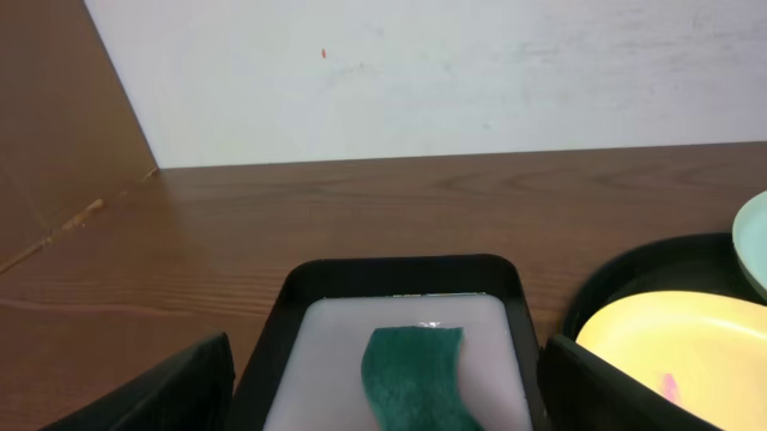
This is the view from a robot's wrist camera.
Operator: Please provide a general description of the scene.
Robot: A brown wooden surface stands against a plain wall, with a rectangular black-rimmed container holding a dark green, cloth-like item near the centre. To the right, a yellow dish with a small pink object on it rests by a dark, rounded item, and a pale green dish-like object is partly visible at the edge. Two dark gripper fingers extend into view from the bottom.
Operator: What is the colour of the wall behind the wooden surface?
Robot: White.
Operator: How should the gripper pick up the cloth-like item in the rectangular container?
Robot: It should pinch a fold of the soft material gently and lift it straight up so as to clear the container's rim.
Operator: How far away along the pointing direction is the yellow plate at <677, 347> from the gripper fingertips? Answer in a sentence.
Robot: The along-axis distance from the fingertips to the yellow plate at <677, 347> works out to 13.0 cm.
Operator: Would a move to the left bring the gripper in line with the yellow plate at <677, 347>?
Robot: nope
